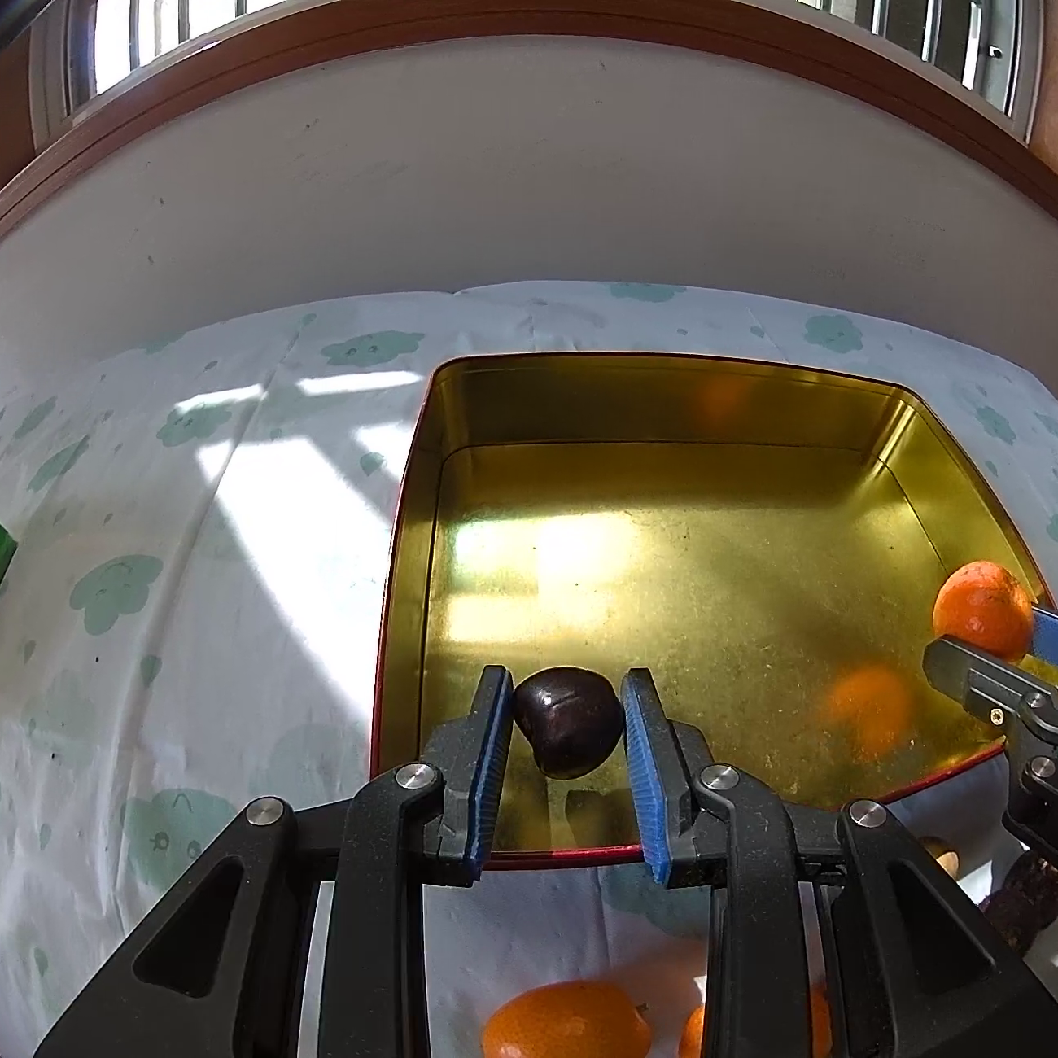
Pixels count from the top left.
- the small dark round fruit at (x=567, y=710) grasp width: 0.9 inches.
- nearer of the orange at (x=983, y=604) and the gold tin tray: The orange.
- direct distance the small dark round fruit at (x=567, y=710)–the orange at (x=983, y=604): 5.2 inches.
